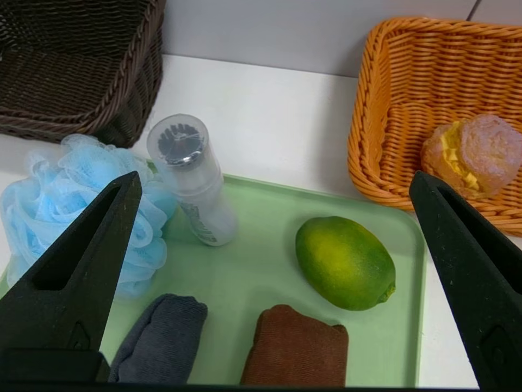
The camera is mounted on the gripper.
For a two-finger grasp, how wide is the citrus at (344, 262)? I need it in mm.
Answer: 87 millimetres
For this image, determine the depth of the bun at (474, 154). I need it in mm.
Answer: 283 millimetres
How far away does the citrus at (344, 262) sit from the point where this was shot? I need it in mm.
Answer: 264 millimetres
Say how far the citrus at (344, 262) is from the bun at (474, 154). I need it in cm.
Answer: 14.0 centimetres
